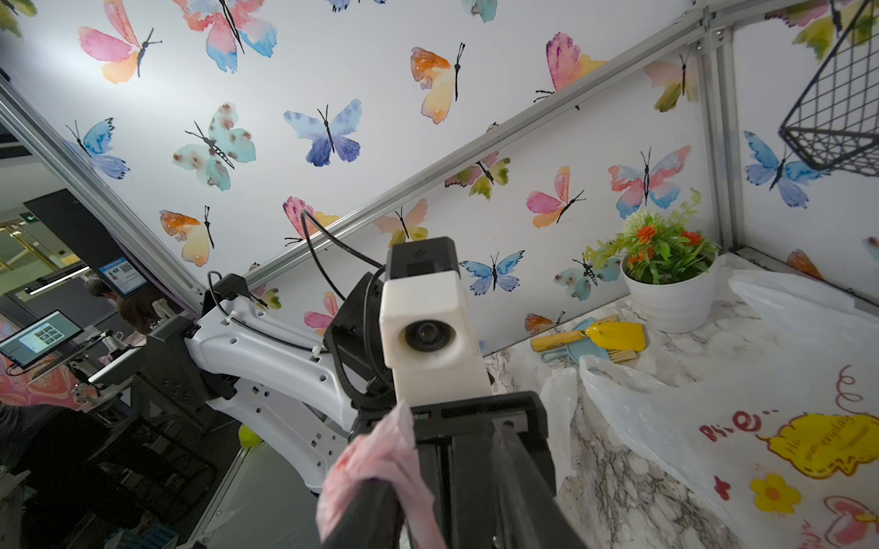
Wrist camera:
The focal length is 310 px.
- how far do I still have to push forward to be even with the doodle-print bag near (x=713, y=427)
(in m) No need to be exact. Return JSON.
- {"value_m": 0.18}
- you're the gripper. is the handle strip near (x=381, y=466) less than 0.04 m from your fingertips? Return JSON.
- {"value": true}
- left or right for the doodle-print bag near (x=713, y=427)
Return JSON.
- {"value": "right"}
